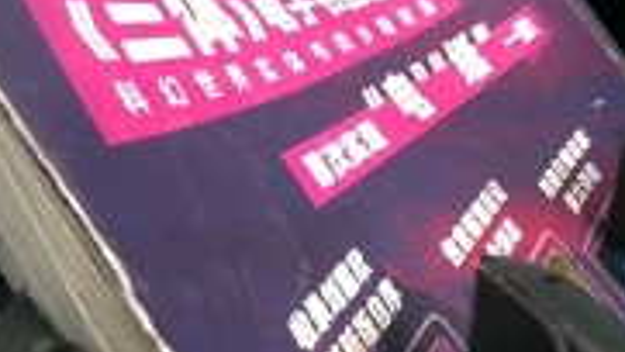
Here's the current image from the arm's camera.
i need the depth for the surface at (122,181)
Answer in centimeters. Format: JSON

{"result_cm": 9.4}

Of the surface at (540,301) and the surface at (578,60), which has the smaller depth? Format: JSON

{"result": "surface at (540,301)"}

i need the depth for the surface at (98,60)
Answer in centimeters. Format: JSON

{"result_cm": 10.3}

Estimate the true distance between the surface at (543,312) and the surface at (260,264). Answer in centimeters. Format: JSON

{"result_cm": 3.7}

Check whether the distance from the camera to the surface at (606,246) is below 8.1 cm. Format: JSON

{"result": false}

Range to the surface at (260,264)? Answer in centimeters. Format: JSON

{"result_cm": 10.3}

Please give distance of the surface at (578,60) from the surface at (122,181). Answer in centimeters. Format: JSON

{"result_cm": 15.0}

